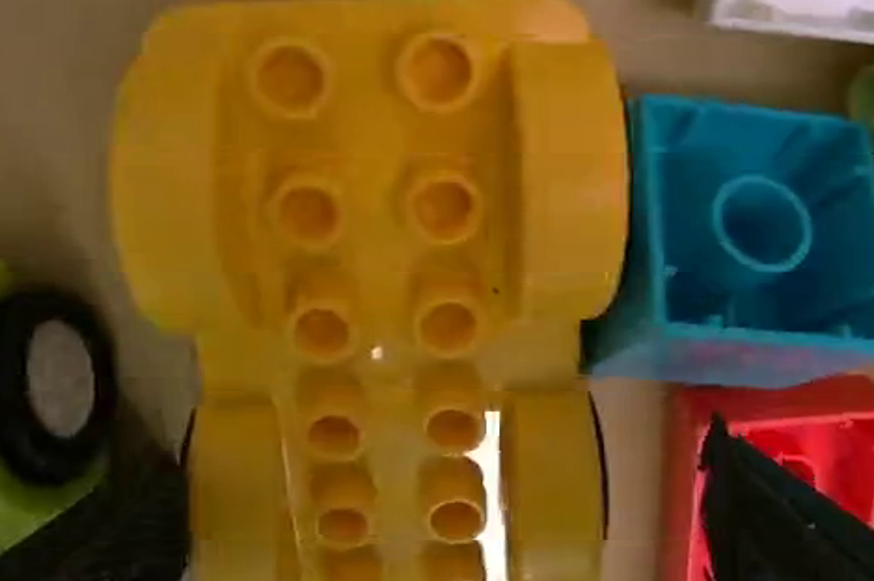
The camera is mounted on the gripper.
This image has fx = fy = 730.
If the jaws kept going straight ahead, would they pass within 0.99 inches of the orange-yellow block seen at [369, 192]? no
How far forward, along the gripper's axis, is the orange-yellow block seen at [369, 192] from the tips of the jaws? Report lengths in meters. approx. 0.009 meters
